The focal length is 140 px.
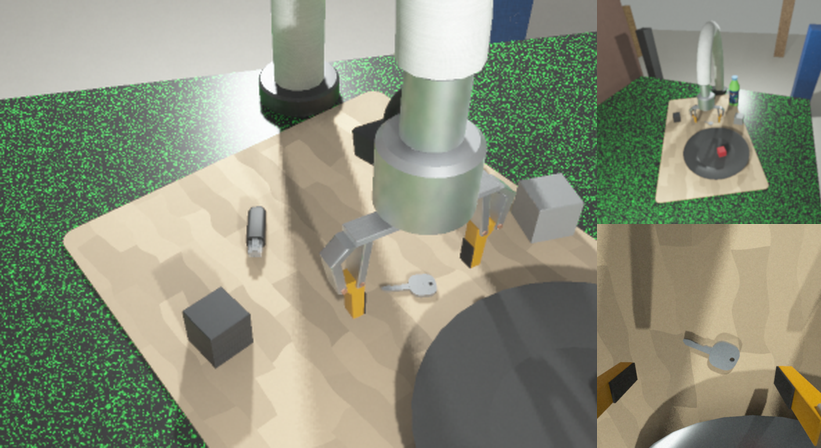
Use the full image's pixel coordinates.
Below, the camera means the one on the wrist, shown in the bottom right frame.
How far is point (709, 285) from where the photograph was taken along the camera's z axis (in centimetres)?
10.2

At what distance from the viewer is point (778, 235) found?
9.0cm

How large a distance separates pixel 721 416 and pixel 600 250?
0.535 feet

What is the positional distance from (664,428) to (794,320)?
15.7 centimetres

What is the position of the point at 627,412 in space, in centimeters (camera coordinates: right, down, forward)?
(-7.9, 7.4, 14.4)

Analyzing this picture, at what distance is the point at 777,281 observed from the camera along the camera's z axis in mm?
98

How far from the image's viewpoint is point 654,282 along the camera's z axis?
0.105 metres

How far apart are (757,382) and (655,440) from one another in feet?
0.406

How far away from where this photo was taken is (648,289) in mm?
107

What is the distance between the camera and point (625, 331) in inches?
4.65

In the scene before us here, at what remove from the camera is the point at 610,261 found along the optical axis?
0.103 metres

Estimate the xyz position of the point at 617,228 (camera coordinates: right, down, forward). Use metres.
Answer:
(-0.059, -0.070, 0.096)

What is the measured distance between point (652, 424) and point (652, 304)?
0.119 meters

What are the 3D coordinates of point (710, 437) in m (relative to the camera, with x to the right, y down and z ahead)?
(0.002, 0.091, 0.130)

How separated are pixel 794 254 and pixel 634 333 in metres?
0.128

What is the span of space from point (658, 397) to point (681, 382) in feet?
0.093

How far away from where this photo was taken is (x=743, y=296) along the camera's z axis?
4.05 inches

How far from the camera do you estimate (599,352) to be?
126mm
